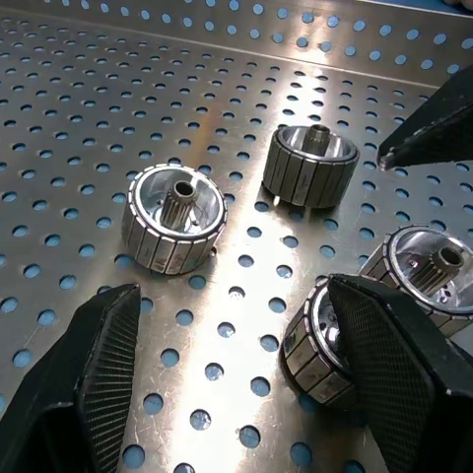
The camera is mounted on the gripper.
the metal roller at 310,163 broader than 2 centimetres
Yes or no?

yes

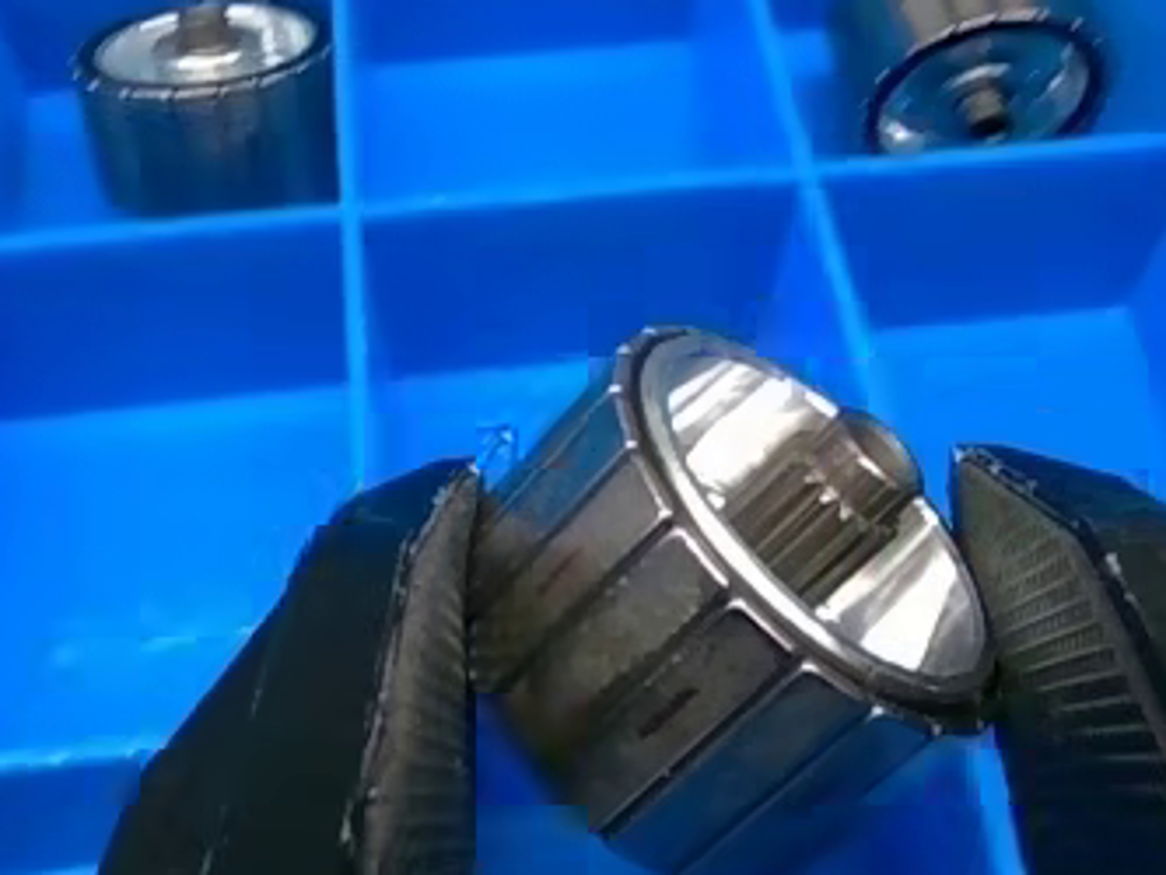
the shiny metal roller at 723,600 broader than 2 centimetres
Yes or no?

yes

